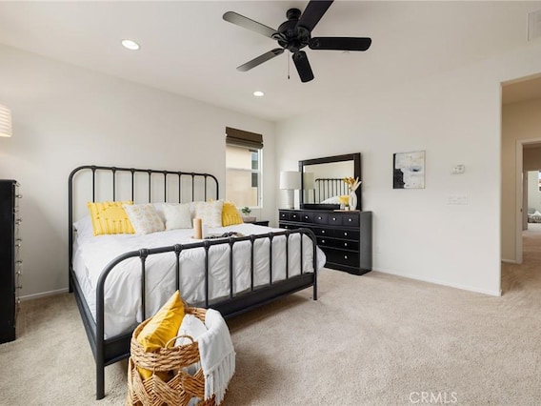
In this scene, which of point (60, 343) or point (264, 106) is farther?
point (264, 106)

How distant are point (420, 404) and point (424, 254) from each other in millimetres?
2539

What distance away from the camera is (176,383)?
4.09 ft

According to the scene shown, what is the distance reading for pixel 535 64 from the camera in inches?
107

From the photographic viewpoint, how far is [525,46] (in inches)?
107

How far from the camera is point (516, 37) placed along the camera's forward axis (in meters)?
2.56

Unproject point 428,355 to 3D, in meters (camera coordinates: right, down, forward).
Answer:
(1.15, 1.11, 1.84)

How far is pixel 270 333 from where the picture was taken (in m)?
2.17

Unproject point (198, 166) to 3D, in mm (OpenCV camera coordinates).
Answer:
(-1204, -619, 4321)

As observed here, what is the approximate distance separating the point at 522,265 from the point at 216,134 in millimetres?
5578

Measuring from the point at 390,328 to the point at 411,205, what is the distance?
6.72 feet

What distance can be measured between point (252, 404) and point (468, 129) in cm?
373

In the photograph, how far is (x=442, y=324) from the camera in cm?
229

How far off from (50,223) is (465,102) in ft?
17.2

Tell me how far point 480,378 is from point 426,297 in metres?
1.40

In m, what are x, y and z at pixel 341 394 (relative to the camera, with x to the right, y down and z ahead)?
(0.42, 1.11, 1.48)

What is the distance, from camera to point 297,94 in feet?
13.4

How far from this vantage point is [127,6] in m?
2.16

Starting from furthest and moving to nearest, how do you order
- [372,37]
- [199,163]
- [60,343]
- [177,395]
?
[199,163], [372,37], [60,343], [177,395]

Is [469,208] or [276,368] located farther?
[469,208]

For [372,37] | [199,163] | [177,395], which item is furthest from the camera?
[199,163]

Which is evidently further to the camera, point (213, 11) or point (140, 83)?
point (140, 83)

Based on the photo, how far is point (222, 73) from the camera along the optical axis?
3.35 m
